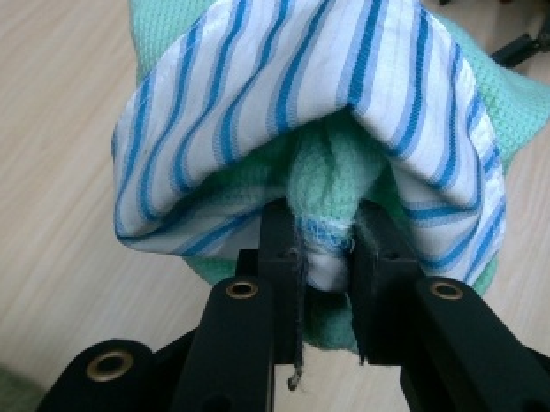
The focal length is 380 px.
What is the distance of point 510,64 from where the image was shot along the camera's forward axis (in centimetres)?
30.5

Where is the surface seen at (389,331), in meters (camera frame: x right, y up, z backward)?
(0.024, -0.026, -0.078)

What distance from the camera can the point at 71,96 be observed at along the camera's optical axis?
311 mm

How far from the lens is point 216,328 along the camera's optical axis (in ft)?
0.201

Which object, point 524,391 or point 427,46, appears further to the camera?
point 427,46

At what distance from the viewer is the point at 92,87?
31.4 centimetres

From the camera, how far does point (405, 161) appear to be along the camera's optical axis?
0.243ft

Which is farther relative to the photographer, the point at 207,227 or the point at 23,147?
the point at 23,147

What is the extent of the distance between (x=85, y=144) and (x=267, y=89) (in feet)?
0.864

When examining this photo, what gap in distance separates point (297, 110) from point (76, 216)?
25.3 cm

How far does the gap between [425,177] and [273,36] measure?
0.046 metres

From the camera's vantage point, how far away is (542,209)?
28.0 cm

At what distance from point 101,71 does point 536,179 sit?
359 millimetres

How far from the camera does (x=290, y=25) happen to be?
0.283 ft

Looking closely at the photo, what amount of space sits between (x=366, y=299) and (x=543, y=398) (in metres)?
0.037

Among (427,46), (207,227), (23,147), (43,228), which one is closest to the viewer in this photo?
(427,46)

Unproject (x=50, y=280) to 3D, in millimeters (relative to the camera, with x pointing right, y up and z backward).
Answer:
(-152, -50, -262)

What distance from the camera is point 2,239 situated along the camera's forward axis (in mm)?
271

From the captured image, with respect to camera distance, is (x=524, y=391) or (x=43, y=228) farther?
(x=43, y=228)

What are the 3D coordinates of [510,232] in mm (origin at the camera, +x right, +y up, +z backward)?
(172, -19, -274)

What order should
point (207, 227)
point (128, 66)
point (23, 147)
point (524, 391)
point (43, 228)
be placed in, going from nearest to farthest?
point (524, 391)
point (207, 227)
point (43, 228)
point (23, 147)
point (128, 66)

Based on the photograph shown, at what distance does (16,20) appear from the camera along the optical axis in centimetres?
33.9
